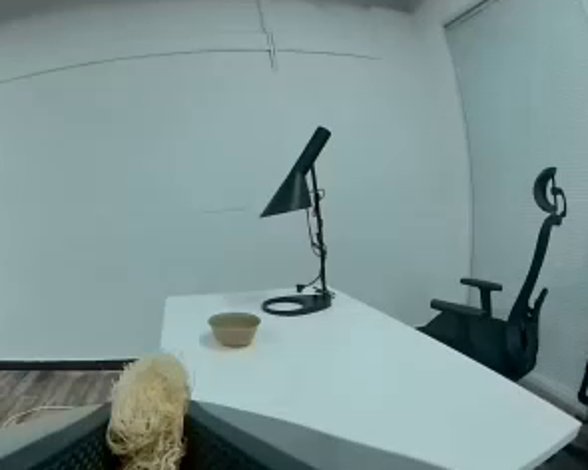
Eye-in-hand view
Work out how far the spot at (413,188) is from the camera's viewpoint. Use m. 2.37
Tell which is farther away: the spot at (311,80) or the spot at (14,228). spot at (311,80)
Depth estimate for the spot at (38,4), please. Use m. 1.31
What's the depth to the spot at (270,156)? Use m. 1.98
